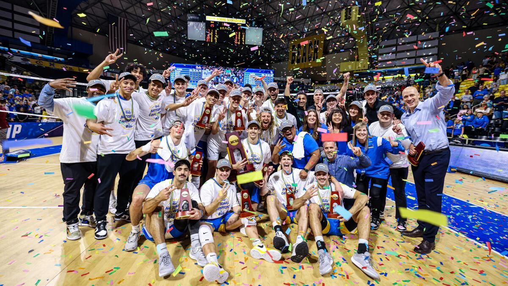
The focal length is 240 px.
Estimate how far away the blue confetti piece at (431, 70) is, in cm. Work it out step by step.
Endpoints: (424, 70), (439, 71)
Actual size ≈ 15.9 cm
Size in pixels = √((439 − 424)² + (71 − 70)²) = 15 px
Depth = focal length × actual size / size in pixels = 240 × 15.9 / 15 = 254.4 cm
